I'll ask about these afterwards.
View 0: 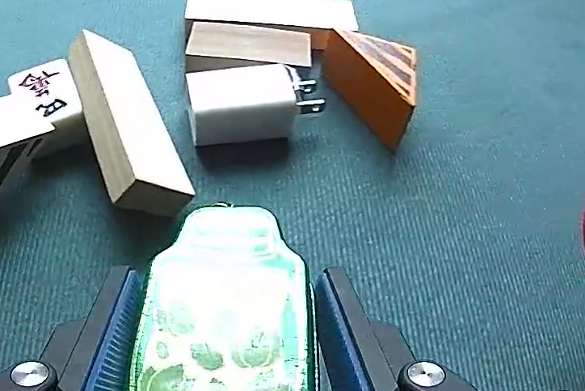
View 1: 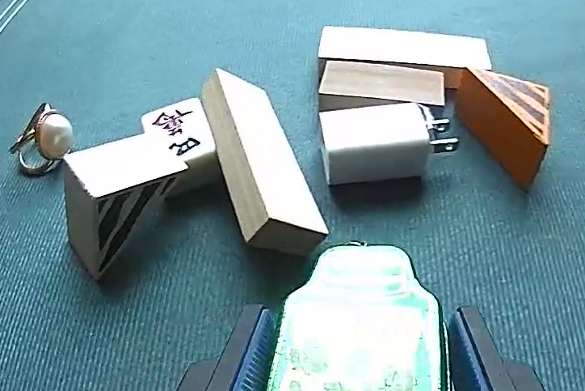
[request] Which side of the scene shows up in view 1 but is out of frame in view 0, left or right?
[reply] Left
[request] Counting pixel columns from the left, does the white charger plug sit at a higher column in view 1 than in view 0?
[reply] Yes
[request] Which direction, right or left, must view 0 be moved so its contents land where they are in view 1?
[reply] Right
